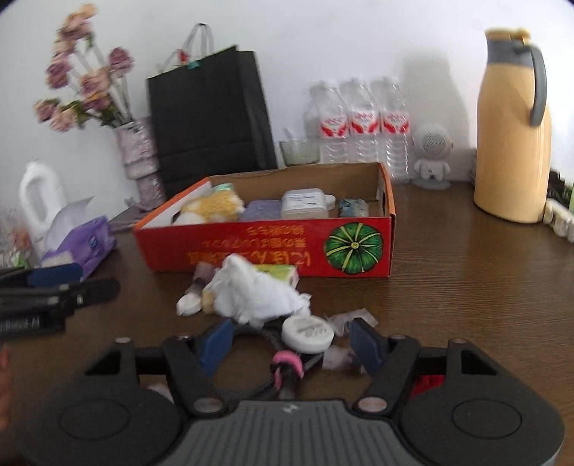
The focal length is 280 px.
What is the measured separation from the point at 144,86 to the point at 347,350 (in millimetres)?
781

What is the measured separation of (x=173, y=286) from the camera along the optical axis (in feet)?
1.057

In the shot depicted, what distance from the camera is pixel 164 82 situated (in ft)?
1.658

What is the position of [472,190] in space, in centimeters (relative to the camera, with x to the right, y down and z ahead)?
(36.7, -9.3, 46.5)

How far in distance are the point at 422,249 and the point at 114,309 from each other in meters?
0.391

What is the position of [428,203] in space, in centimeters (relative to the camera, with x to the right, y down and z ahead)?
(23.8, -5.3, 43.0)

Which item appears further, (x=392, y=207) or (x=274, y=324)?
(x=392, y=207)

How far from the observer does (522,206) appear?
31.2cm

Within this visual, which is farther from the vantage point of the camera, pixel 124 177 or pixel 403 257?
pixel 124 177

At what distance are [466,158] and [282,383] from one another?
1.922 ft

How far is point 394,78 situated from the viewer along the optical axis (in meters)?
0.456

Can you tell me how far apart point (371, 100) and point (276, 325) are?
0.470 m

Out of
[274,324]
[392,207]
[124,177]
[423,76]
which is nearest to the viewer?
[274,324]

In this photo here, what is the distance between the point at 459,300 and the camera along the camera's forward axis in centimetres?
22.2

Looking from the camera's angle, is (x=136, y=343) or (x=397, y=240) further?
(x=397, y=240)

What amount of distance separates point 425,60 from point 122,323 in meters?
0.681

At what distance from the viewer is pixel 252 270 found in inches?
8.94

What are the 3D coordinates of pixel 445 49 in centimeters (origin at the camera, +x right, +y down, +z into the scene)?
(31.9, -38.9, 41.5)

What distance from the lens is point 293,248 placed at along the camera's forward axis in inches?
11.08

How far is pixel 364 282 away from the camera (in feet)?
0.894

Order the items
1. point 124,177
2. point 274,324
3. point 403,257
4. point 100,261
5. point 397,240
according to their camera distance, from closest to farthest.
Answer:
point 274,324 → point 403,257 → point 397,240 → point 100,261 → point 124,177

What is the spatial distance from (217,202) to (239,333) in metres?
0.231

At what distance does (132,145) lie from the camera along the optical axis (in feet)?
1.901
